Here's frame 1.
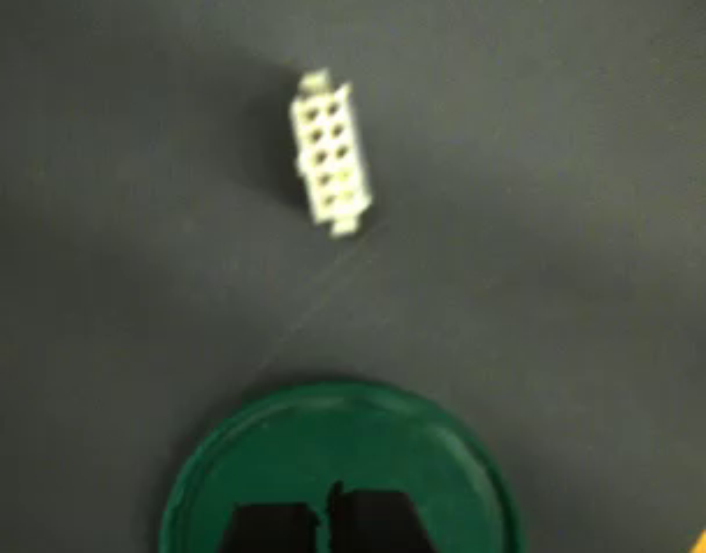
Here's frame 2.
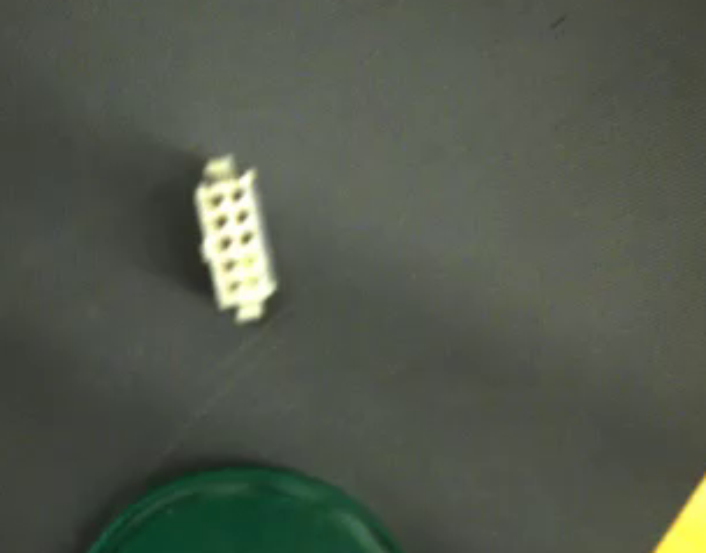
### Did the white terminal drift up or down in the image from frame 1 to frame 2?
down

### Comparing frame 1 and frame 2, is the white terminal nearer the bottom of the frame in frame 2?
yes

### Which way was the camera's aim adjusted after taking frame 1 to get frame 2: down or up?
up

